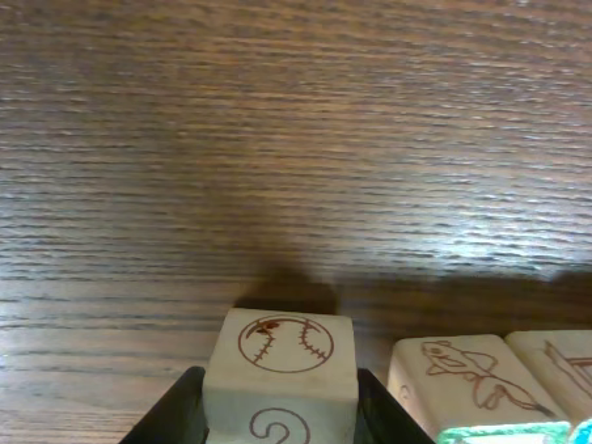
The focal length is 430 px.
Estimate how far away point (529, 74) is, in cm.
8.9
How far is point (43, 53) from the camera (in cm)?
8.2
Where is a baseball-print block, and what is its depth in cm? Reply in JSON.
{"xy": [282, 385], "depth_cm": 8.0}
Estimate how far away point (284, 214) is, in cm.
9.9
